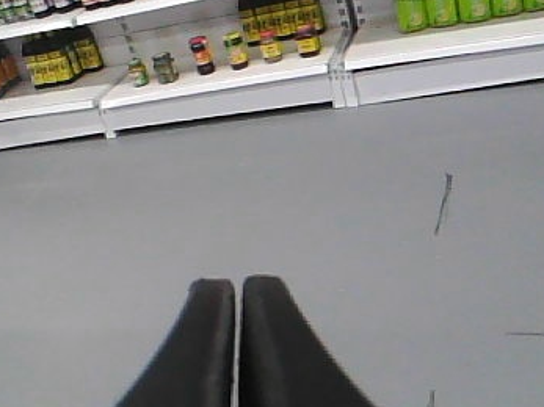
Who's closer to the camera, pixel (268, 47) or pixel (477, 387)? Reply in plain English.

pixel (477, 387)

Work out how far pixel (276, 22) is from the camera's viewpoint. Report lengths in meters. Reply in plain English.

Depth: 2.63 metres.

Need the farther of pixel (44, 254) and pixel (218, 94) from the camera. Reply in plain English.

It's pixel (218, 94).

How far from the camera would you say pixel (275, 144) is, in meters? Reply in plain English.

That's 2.44 metres.

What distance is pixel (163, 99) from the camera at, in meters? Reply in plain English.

Roughly 2.76 metres from the viewpoint.

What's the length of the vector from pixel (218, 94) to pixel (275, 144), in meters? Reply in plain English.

Looks like 0.38 metres.

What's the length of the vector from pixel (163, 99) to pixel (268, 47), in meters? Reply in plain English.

I'd say 0.42 metres.

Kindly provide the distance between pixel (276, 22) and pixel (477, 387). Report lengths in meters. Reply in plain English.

I'd say 1.58 metres.

